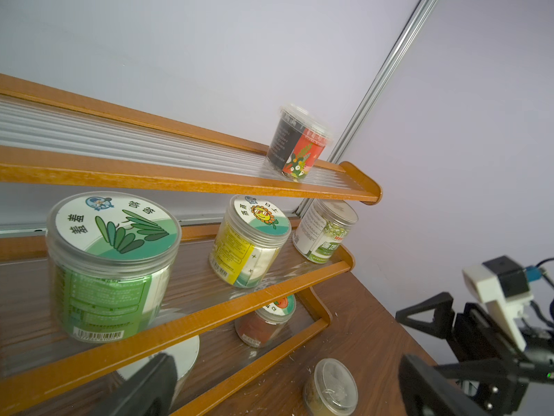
Prompt: Give me the range from the camera to the white-lidded jar at pixel (187, 354).
Response: 24.2 cm.

Prompt: Camera-to-spot at pixel (520, 143) range?
Response: 54.6 cm.

Prompt: Give me the depth of the spot at pixel (302, 115).
Response: 25.3 cm.

Prompt: Could you estimate how far the spot at pixel (130, 118) is from the camera?
Response: 20.1 cm.

Prompt: the depth at the spot at pixel (101, 226)?
Response: 17.3 cm.

Prompt: Camera distance of the spot at pixel (498, 375)?
Response: 20.9 cm.

Prompt: The spot at pixel (121, 341) vs the spot at pixel (443, 131): is the first one farther from the camera? (yes/no)
Response: No.

